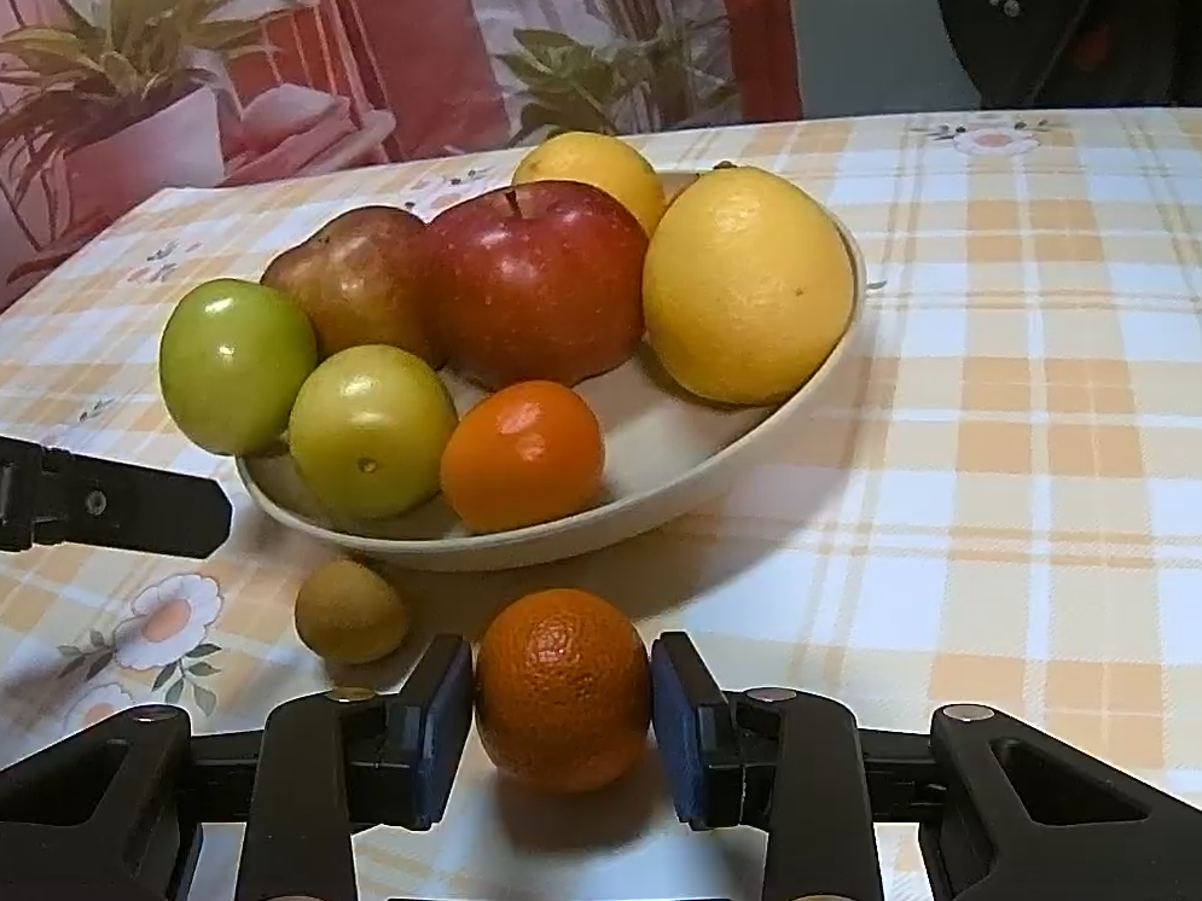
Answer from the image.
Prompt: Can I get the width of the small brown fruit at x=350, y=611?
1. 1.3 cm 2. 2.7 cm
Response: 2

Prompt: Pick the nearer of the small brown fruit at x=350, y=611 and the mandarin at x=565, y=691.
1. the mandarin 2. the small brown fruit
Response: 1

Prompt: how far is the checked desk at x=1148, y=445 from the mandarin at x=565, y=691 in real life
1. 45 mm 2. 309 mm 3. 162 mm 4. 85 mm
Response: 3

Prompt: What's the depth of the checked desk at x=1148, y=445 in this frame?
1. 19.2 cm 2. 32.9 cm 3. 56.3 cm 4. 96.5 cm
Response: 1

